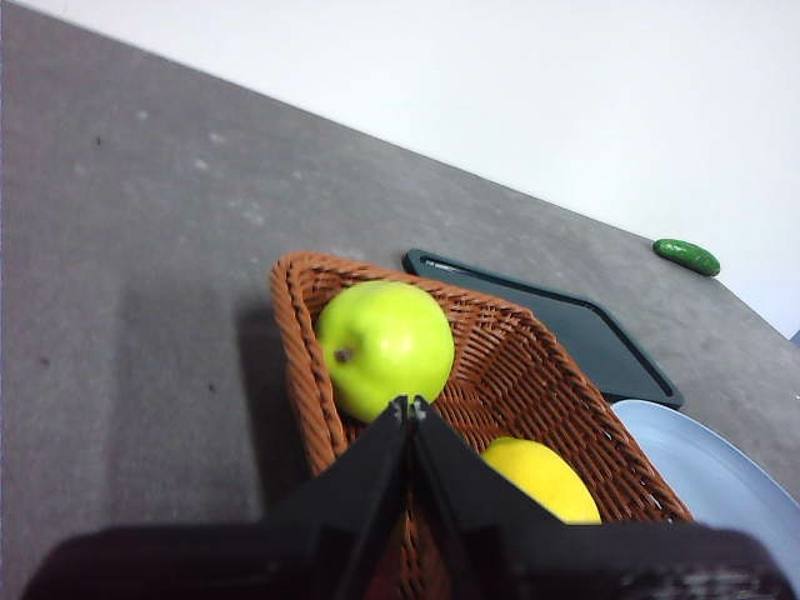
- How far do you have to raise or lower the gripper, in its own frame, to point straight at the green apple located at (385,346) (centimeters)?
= 3.9 down
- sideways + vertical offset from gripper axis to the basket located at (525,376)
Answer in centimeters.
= 7.7 to the right / 10.6 down
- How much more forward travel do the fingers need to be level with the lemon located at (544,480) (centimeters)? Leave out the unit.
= 8.8
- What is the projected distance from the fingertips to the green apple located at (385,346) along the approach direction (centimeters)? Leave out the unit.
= 12.2
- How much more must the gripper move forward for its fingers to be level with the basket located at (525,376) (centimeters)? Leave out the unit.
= 21.8
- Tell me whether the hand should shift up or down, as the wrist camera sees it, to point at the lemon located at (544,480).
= down
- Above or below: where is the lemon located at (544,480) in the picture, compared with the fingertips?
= below
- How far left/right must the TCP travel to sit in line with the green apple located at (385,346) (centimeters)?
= 1.1 to the left
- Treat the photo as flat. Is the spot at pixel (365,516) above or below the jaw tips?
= below
